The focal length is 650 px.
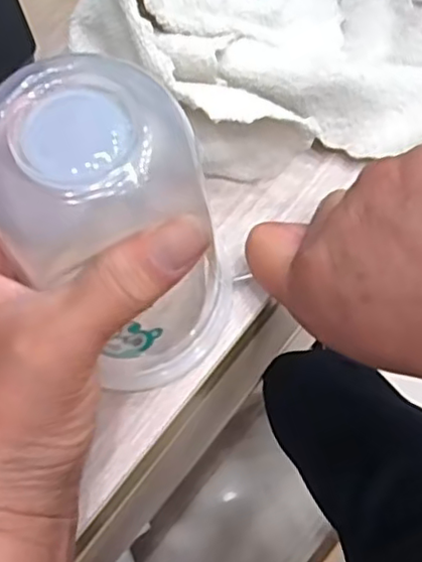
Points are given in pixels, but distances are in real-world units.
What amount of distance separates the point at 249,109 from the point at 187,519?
3.215 feet

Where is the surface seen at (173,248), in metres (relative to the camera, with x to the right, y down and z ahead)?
(-0.010, -0.009, 0.180)

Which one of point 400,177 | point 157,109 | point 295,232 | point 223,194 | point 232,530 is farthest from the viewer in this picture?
point 232,530

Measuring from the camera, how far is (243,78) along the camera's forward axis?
27.2 cm

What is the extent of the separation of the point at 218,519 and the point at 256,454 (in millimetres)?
132

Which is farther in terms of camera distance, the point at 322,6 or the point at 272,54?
the point at 322,6

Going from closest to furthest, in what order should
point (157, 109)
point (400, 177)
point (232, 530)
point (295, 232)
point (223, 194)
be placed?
point (157, 109)
point (400, 177)
point (295, 232)
point (223, 194)
point (232, 530)

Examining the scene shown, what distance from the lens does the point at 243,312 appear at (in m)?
0.278

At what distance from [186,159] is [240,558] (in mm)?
1027

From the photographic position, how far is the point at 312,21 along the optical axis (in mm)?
309

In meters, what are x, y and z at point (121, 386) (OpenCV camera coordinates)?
(-0.037, 0.044, 0.267)

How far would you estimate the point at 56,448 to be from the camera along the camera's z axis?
195 mm

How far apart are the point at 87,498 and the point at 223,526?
92.0 cm

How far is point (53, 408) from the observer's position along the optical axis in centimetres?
19.0

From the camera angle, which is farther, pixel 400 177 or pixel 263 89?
pixel 263 89

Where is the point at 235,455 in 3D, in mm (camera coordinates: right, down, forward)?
(43, 311, 1125)

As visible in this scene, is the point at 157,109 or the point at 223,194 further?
the point at 223,194

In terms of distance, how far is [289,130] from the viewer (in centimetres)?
27.1

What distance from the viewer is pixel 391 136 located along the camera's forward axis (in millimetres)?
299

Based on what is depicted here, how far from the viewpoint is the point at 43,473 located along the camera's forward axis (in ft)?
0.650

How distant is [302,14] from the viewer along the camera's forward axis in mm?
306
